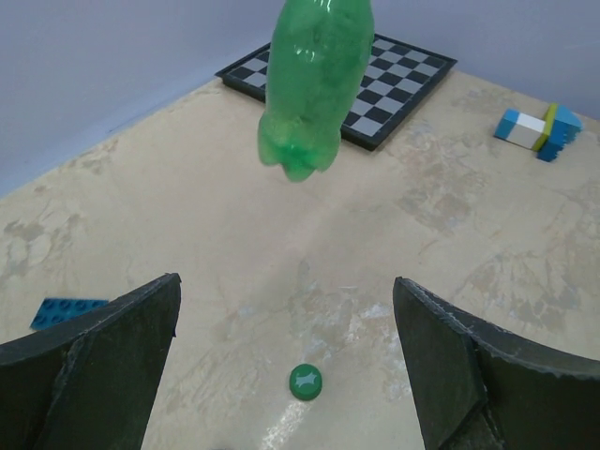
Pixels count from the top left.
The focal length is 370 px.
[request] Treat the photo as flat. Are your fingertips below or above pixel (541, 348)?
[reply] Above.
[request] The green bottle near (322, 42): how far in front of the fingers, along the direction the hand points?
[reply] Roughly 11.8 cm.
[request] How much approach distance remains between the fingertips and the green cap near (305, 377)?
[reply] Roughly 3.6 cm.
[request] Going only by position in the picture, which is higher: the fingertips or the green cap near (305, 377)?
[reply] The fingertips.
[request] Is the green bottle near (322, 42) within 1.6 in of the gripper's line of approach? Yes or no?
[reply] No.
